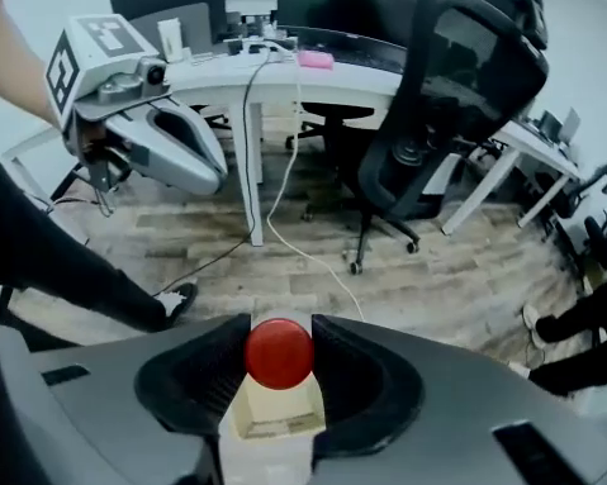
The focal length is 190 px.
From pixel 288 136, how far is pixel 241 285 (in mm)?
1312

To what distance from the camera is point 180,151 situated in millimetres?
118

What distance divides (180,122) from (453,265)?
1348 millimetres

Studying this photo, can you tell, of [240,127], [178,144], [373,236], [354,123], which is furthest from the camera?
[354,123]

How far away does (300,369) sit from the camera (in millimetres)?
95

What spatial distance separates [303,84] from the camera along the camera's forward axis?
0.34 metres

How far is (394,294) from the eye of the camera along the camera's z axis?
35.15 inches

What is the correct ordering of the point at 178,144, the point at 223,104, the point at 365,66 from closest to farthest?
the point at 178,144
the point at 223,104
the point at 365,66

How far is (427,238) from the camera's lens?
108.6cm

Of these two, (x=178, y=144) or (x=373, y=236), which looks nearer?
(x=178, y=144)

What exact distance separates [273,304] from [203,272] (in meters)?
0.37

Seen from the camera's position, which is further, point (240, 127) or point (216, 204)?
point (216, 204)

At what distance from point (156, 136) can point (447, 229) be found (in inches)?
56.56

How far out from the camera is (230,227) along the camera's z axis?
1.00 meters

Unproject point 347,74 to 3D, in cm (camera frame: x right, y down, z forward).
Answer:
(13.2, -45.3, 40.4)

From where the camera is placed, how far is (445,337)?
789 millimetres

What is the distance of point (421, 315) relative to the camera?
0.84 m

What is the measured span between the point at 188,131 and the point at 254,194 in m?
0.55

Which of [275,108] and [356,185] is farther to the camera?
[275,108]

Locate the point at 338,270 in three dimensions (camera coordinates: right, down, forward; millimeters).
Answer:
(174, 138, 937)

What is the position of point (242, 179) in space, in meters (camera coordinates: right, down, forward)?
(-0.205, -0.213, 0.600)

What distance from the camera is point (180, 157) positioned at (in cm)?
11.8

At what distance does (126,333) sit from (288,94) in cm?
113.8
